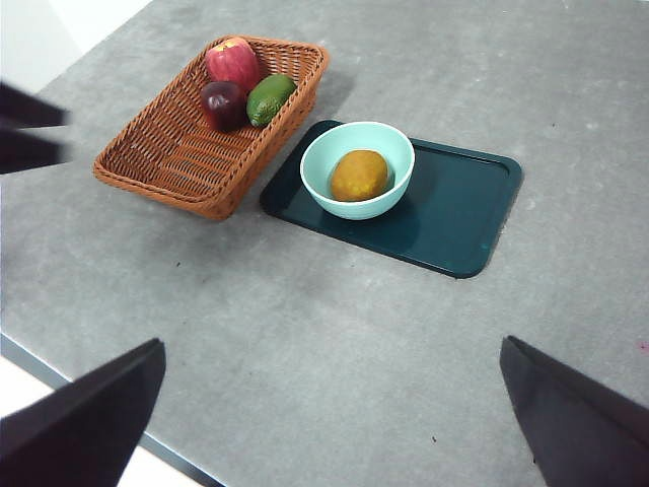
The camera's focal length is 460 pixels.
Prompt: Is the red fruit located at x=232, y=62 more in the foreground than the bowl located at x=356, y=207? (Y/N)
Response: N

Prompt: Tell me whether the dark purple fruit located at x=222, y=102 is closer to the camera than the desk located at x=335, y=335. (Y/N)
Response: N

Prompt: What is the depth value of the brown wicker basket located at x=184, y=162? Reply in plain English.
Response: It's about 59.3 cm away.

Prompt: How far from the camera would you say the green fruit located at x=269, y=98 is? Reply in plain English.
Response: Looks like 56.1 cm.

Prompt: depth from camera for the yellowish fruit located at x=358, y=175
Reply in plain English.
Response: About 47.1 cm.

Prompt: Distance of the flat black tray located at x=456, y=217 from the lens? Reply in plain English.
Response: Roughly 47.9 cm from the viewpoint.

